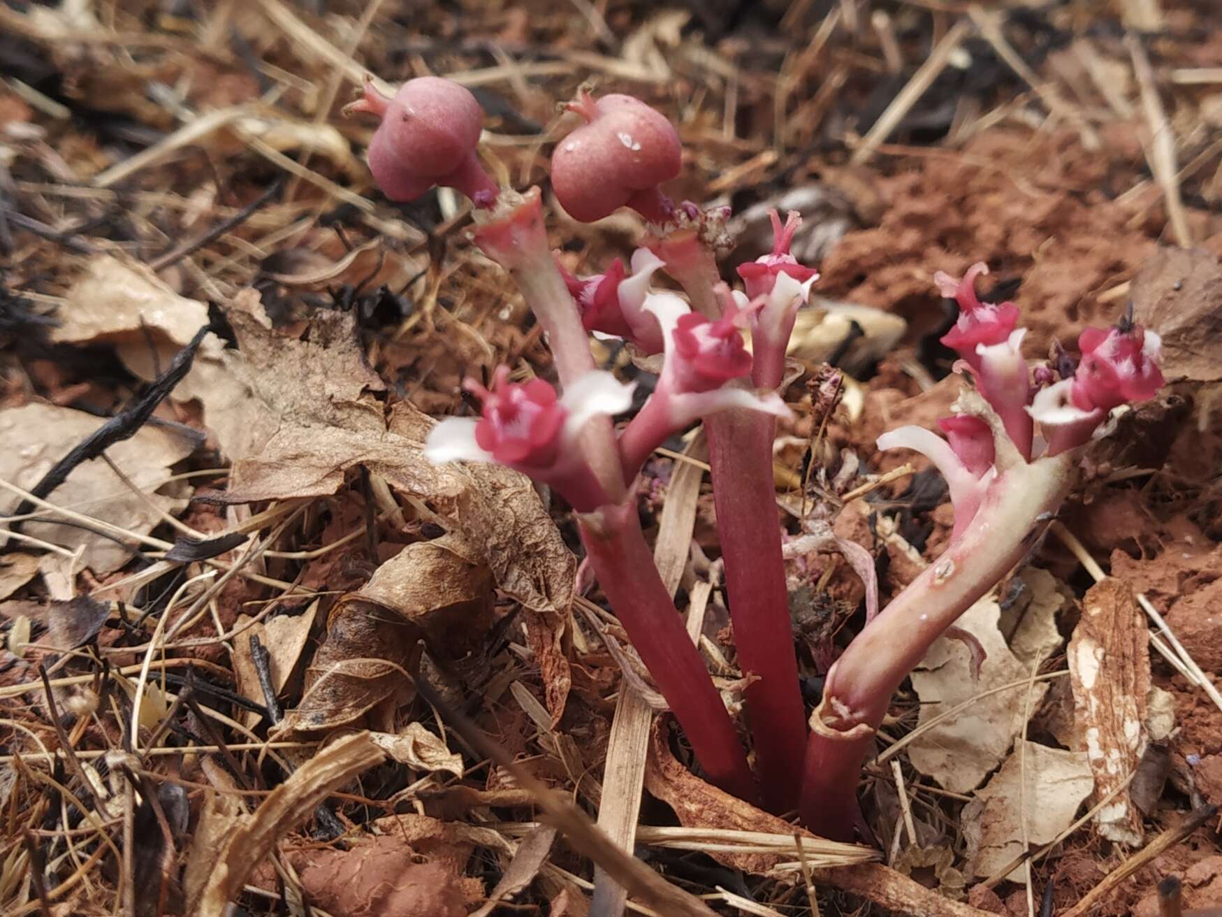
A grasp on the thick red stem near 752,549 requires a jaw opening of about 0.7 cm.
At its longest, the thick red stem near 752,549 measures roughly 6.3 cm.
The distance between the lens and the thick red stem near 752,549 is 14.8 cm.
Measured across, the round pink fruit near 615,159 comes to 1.3 cm.
The estimated width of the pink fruit capsule near 427,140 is 1.3 cm.
Of the brown leaf fragment near 351,429 and the pink flowering plant, nearest the camera position is the pink flowering plant.
In camera coordinates, the pink fruit capsule near 427,140 has a depth of 13.0 cm.
